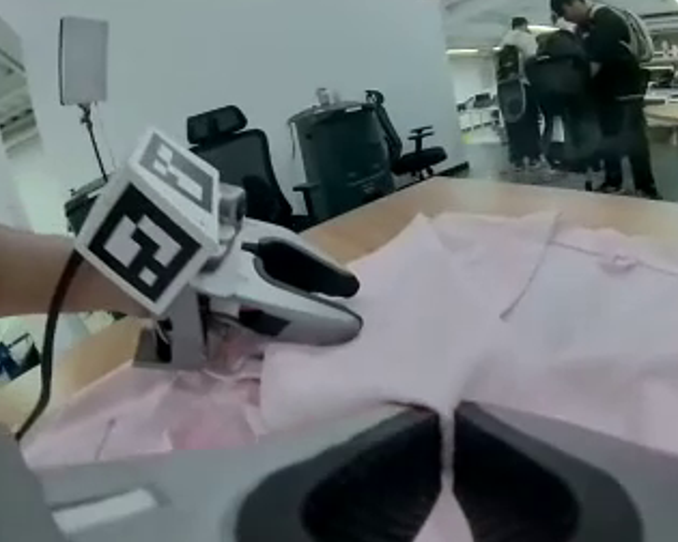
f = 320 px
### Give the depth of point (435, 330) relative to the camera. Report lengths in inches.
Maybe 9.2 inches.

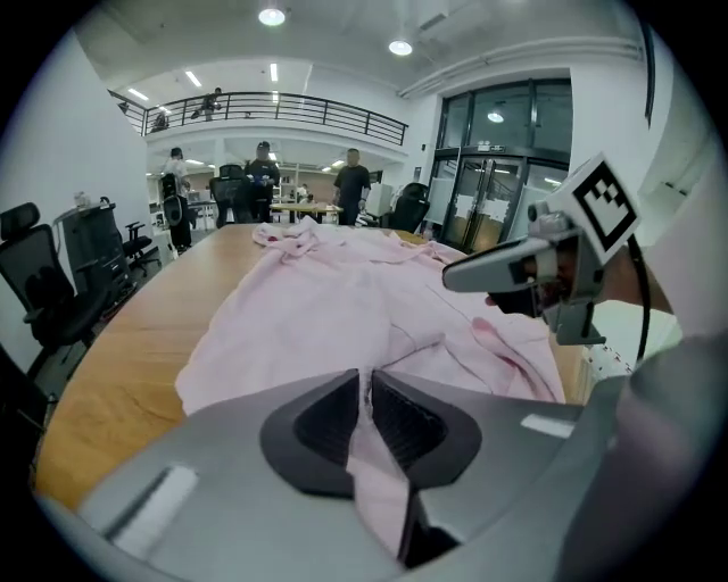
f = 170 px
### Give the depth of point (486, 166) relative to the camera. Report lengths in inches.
Maybe 112.6 inches.

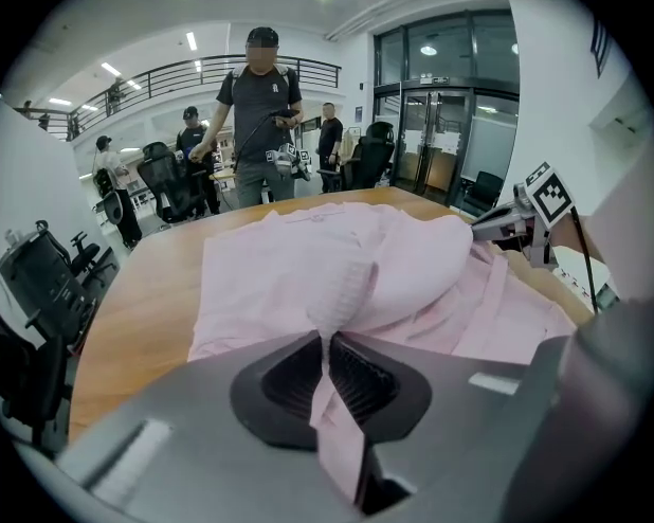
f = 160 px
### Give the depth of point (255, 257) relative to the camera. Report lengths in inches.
Maybe 9.4 inches.

